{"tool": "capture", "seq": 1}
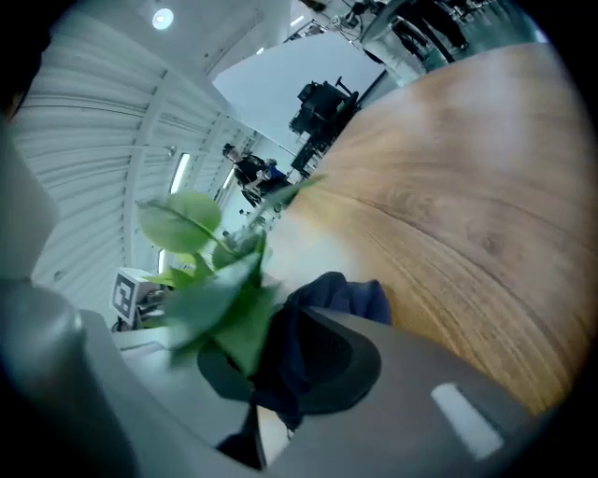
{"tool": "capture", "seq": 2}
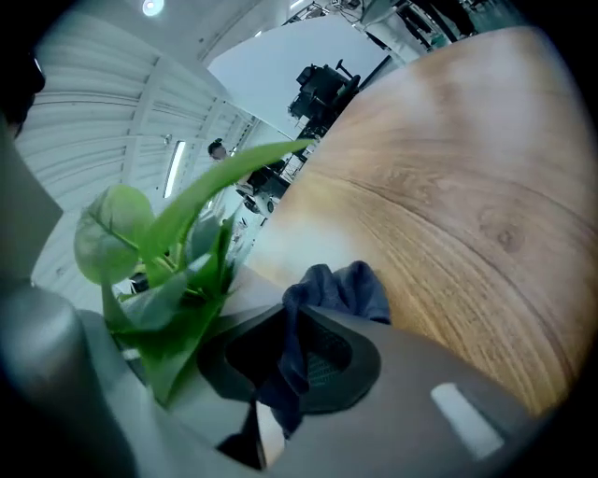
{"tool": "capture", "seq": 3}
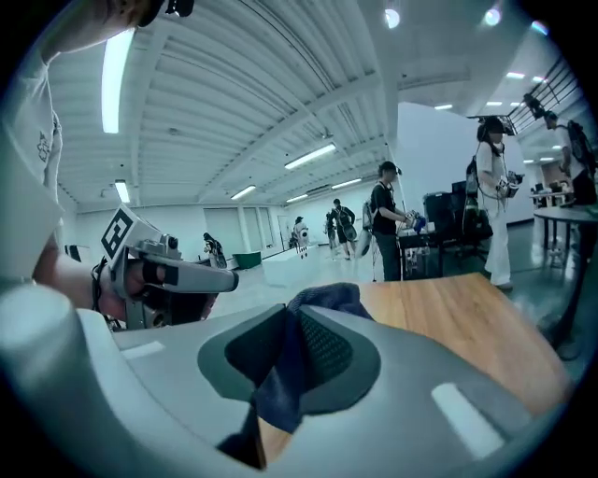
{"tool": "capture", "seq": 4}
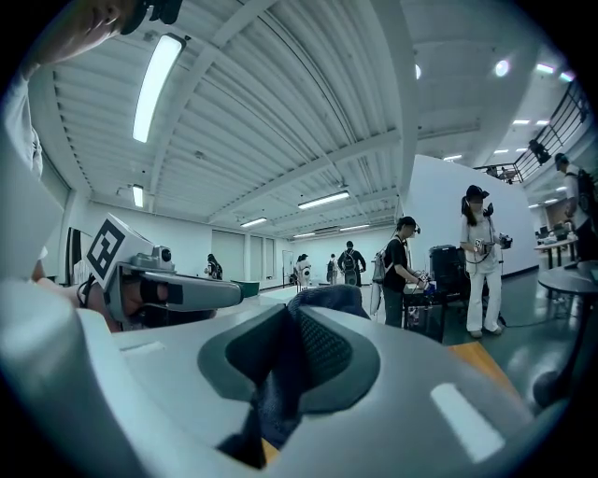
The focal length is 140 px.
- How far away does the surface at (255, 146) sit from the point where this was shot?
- 181.4 cm
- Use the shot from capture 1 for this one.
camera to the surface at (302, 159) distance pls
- 151.5 cm
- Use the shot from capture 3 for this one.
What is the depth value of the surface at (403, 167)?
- 237.0 cm
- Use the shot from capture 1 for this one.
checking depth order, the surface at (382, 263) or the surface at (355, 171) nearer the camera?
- the surface at (382, 263)
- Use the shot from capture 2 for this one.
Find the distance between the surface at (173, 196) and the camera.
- 288.9 cm
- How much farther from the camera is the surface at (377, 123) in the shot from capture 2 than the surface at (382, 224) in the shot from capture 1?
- 5.1 cm
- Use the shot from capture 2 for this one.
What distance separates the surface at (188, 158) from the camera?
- 267.3 cm
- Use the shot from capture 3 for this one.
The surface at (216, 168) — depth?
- 284.7 cm
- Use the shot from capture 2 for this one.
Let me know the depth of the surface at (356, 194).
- 18.9 cm
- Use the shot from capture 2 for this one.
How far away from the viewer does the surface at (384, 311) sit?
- 9.2 cm
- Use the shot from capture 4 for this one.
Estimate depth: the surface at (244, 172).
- 237.3 cm
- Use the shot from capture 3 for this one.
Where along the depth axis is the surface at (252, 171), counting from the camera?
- 349.7 cm
